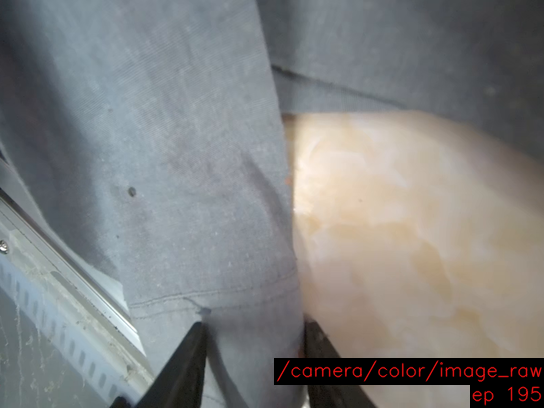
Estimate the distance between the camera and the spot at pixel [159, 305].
roughly 9.6 cm

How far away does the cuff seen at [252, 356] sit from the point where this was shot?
roughly 8.9 cm

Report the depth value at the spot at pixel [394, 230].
roughly 7.8 cm

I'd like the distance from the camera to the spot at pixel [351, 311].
roughly 8.9 cm

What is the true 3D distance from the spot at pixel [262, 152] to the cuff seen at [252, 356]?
roughly 7.3 cm

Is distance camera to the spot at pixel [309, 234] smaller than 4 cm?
no

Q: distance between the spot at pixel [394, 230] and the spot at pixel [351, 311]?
roughly 3.3 cm

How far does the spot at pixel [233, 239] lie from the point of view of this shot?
roughly 8.4 cm

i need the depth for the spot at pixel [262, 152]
roughly 7.6 cm

